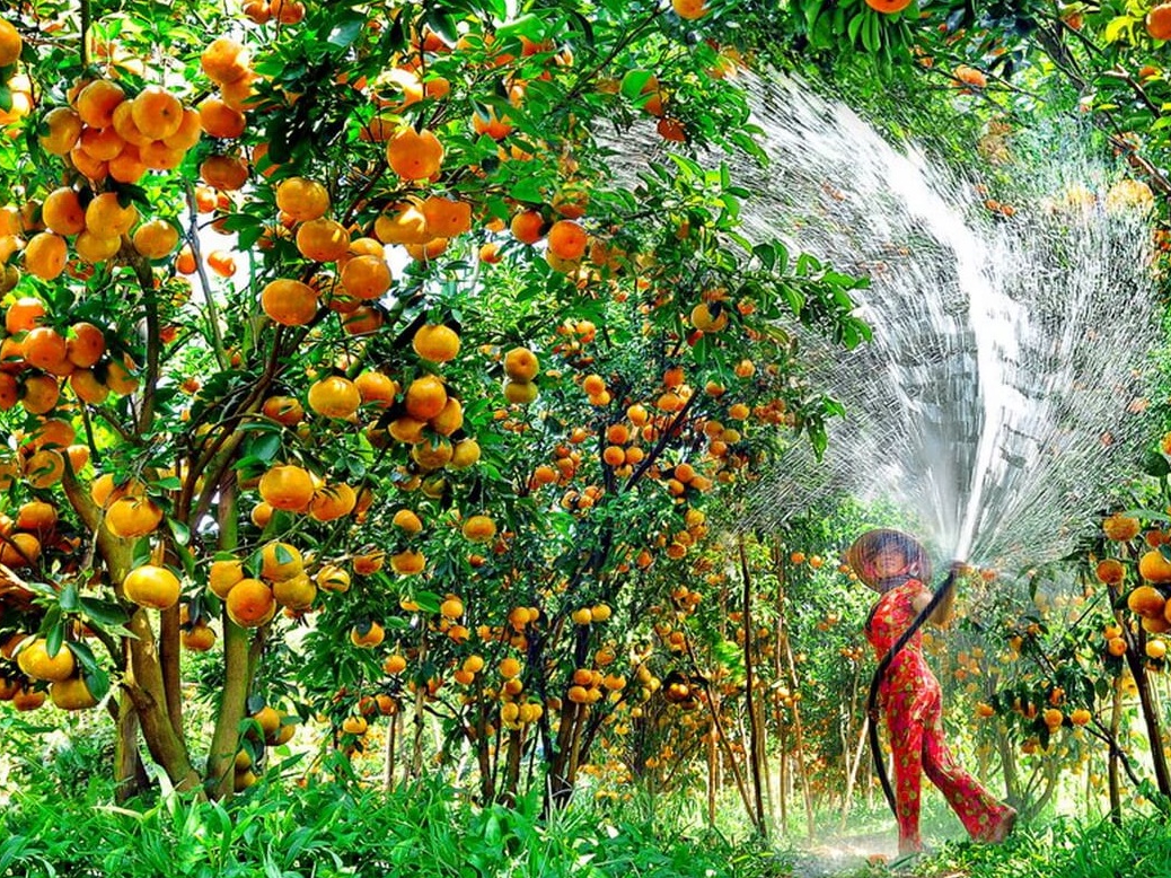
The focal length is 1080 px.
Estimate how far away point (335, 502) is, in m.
1.590
